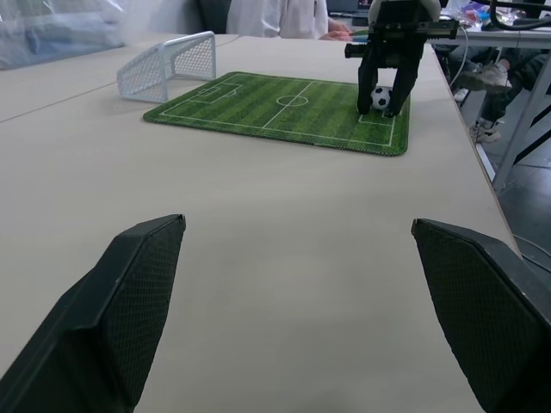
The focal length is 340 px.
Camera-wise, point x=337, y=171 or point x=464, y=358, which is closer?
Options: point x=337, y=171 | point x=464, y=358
point x=464, y=358
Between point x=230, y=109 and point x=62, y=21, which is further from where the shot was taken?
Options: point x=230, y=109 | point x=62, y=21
point x=62, y=21
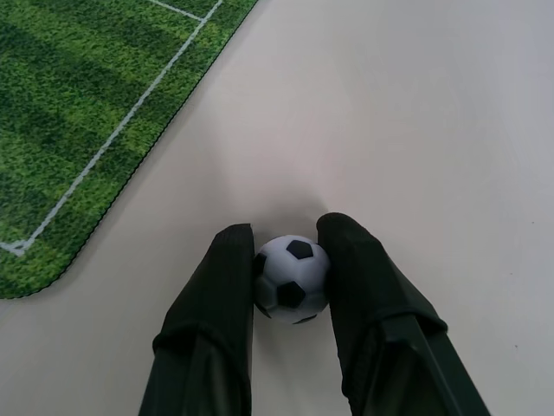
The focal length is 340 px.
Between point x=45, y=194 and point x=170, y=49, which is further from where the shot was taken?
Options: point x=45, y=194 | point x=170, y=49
point x=170, y=49
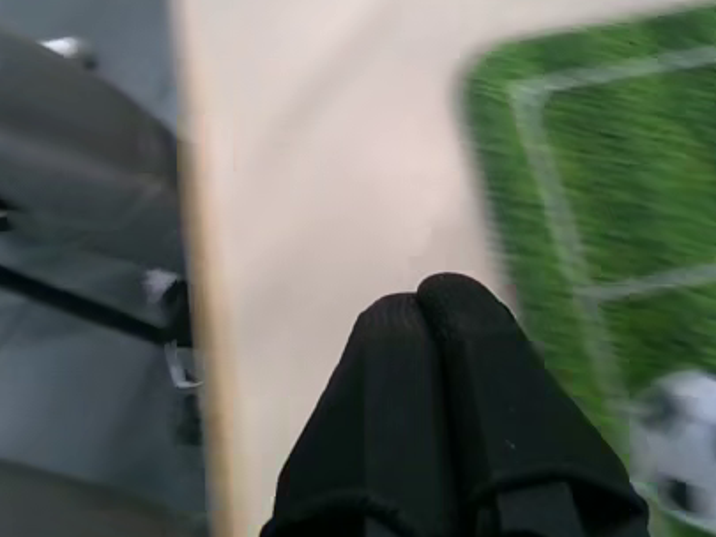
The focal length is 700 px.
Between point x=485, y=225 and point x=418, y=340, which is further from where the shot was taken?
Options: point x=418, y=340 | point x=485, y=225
point x=485, y=225
